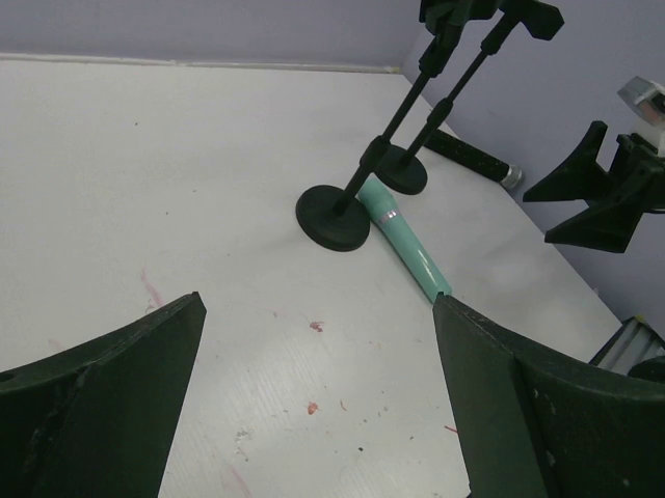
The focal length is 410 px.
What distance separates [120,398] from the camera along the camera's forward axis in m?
0.092

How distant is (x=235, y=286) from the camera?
452mm

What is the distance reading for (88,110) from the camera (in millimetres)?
509

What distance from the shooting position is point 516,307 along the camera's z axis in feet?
2.085

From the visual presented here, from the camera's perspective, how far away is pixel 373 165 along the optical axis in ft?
1.604

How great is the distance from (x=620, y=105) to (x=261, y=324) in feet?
2.324

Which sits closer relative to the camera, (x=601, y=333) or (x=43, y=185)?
(x=43, y=185)

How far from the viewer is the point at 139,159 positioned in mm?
497

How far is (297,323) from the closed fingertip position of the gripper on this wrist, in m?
0.316

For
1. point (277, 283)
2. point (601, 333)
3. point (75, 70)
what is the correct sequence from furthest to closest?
point (601, 333)
point (75, 70)
point (277, 283)

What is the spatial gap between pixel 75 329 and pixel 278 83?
1.751 ft

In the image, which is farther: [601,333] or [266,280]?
[601,333]

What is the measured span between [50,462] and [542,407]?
87 mm

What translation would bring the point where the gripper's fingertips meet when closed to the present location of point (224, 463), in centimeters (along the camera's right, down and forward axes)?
(-8.9, 16.3, 20.0)

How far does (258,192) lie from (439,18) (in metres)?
0.304

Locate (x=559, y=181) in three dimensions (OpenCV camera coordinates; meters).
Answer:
(0.284, -0.093, 0.512)

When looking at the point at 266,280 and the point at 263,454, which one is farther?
the point at 266,280

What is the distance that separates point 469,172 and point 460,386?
30.15 inches

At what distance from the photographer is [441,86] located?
926 millimetres

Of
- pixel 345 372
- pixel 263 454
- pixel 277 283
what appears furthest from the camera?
pixel 277 283

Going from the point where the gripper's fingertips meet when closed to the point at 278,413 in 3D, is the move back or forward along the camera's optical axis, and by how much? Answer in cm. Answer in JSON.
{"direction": "forward", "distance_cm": 24.3}

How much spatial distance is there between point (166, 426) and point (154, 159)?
18.09 inches

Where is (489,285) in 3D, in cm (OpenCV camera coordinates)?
(24.4, 5.0, 63.9)

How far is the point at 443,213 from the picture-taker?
0.700 metres

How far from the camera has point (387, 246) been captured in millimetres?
593

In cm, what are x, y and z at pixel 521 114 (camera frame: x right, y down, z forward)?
(37.6, -28.2, 81.7)

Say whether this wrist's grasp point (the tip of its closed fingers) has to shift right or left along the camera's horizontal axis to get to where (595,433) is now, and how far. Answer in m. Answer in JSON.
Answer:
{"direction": "right", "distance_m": 0.043}
